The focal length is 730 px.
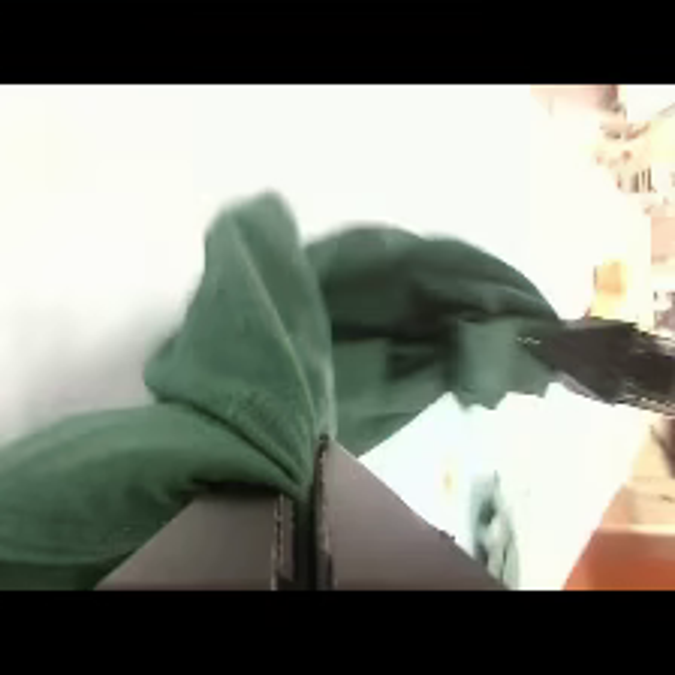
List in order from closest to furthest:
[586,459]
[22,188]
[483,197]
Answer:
[22,188], [483,197], [586,459]

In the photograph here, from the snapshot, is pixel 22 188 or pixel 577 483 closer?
pixel 22 188

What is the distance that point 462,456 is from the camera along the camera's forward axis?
820 millimetres

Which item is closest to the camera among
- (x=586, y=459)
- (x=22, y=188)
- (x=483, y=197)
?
(x=22, y=188)

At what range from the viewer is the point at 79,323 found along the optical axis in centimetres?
37.5

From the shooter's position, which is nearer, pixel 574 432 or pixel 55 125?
pixel 55 125

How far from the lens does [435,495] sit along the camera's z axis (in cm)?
75.3

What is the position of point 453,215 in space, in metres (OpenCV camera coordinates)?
(0.159, -0.153, 0.827)

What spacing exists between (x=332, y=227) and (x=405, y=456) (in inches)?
9.42

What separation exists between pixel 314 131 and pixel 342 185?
60 millimetres

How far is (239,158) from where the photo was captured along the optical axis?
0.49 m

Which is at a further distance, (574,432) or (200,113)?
(574,432)

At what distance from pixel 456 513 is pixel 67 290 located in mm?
553

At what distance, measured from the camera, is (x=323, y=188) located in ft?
1.92

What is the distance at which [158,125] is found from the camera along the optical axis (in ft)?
1.37

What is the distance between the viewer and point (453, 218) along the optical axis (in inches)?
32.58

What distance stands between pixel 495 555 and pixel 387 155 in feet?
1.64

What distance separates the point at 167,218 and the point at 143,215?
0.79 inches

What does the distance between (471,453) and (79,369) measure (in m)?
0.57

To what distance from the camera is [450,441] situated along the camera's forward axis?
0.80 m

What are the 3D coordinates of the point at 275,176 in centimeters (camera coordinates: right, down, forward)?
(-2.8, -12.5, 52.4)

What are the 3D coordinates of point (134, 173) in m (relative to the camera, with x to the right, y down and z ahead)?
(-0.100, -0.098, 0.403)

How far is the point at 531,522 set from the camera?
1.02 m
